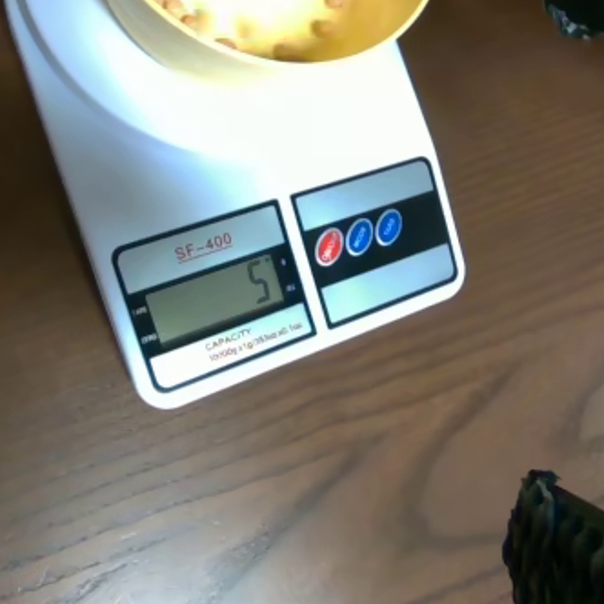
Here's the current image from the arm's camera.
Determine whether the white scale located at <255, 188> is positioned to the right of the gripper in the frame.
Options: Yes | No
Yes
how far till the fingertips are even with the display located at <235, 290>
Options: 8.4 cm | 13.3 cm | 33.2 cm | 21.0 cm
13.3 cm
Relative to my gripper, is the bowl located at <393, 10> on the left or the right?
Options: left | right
right
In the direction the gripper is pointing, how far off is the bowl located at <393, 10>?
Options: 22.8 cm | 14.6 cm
14.6 cm
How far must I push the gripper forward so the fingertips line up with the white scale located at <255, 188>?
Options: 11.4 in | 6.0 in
6.0 in
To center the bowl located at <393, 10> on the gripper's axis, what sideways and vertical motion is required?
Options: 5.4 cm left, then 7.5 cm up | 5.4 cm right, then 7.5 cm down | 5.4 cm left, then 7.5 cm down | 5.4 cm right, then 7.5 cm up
5.4 cm right, then 7.5 cm up
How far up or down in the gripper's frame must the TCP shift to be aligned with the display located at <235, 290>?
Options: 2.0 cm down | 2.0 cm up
2.0 cm down
